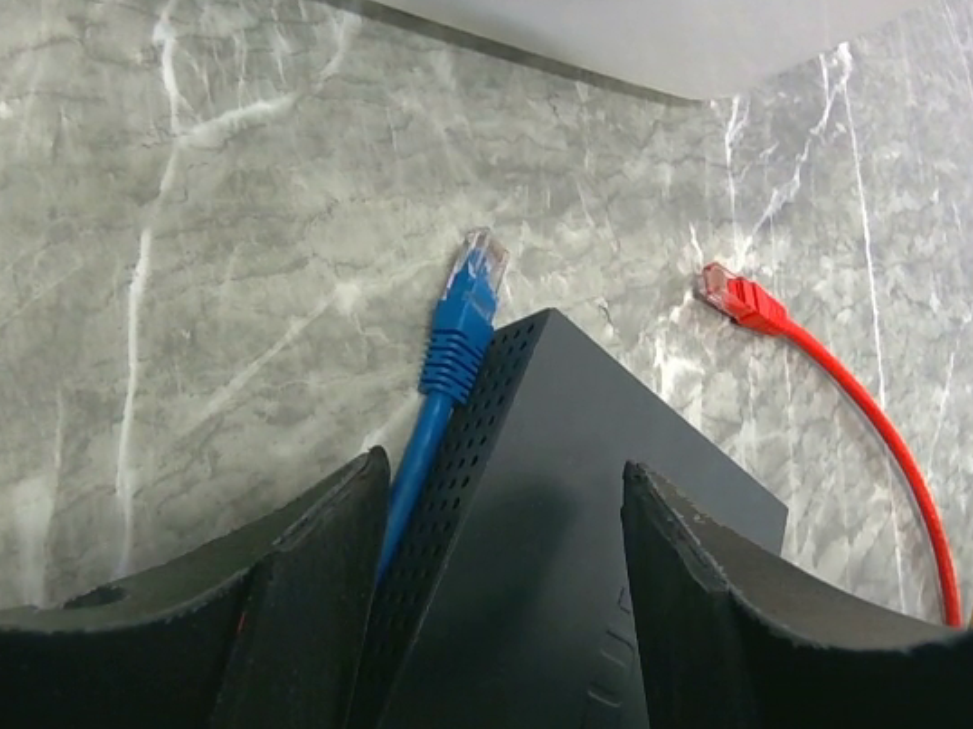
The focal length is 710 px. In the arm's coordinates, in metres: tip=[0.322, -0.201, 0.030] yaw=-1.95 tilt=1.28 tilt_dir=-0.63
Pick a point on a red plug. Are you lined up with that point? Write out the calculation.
Red plug: pixel (724, 290)
Spot straight below the gripper: (502, 474)
Gap right in the image ~ 0.104 m
Gap up in the image ~ 0.080 m
Image right, in the arm's axes = (cos(yaw), sin(yaw)) = (cos(-1.95), sin(-1.95)) = (-0.370, -0.929)
Image up, in the arm's axes = (-sin(yaw), cos(yaw)) = (0.929, -0.370)
Move = gap right * image right + gap up * image up = 0.104 * (-0.370, -0.929) + 0.080 * (0.929, -0.370) = (0.036, -0.126) m
Target = tip + move = (0.322, -0.201) + (0.036, -0.126) = (0.358, -0.327) m
Length of the move = sqrt(0.036**2 + (-0.126)**2) = 0.131 m
Lined up (within 0.02 m)? 0.131 >= 0.02, so no
